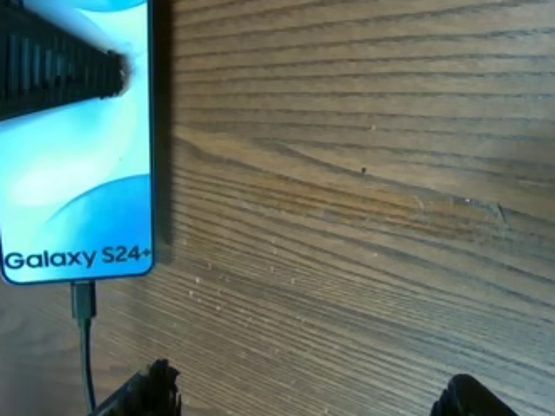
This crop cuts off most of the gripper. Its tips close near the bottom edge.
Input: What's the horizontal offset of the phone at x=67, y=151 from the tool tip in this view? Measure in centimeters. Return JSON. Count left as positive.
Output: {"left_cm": 12.1}
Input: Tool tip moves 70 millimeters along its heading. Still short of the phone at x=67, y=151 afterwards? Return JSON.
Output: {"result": true}
